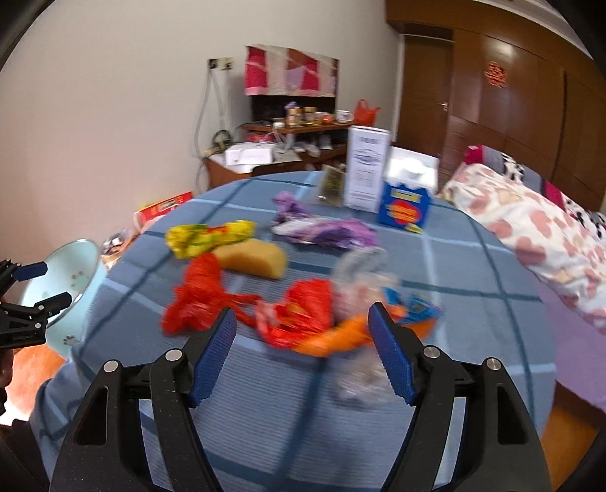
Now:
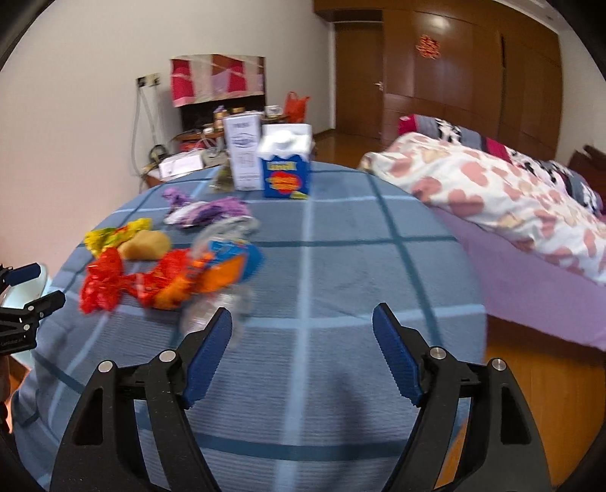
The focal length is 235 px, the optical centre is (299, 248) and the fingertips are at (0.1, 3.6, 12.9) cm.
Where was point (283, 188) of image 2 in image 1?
[401, 218]
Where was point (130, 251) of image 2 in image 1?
[233, 261]
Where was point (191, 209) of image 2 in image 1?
[312, 224]
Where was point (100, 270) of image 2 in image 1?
[201, 283]
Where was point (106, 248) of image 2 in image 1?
[199, 251]
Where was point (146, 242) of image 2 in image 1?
[259, 255]
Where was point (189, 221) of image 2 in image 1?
[309, 237]
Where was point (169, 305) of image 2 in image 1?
[320, 353]
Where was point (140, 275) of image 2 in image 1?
[266, 303]
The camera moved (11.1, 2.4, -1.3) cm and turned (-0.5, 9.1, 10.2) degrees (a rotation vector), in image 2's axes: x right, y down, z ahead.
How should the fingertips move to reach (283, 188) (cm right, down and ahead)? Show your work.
Same point in image 1: (401, 218)
Lens distortion: too large to triangulate
Depth by eye ≈ 35.0 cm
Right of the camera ≈ -2.5 cm
Down from the camera ≈ -9.1 cm
Offset = (right, down, depth) - fingertips = (-2.5, -9.1, 35.0) - (0.1, 3.6, 12.9) = (-2.6, -12.7, 22.1) cm
If I closed now, would that point be between the fingertips? no
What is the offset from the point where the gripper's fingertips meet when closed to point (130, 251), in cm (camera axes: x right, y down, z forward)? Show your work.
Same point in image 1: (233, 261)
Lens distortion: too large to triangulate
Depth by eye ≈ 24.2 cm
Right of the camera ≈ -21.7 cm
Down from the camera ≈ 0.4 cm
Offset = (right, down, depth) - fingertips = (-21.7, 0.4, 24.2) - (0.1, 3.6, 12.9) = (-21.8, -3.2, 11.3) cm
If I closed now, would that point be between the fingertips? no
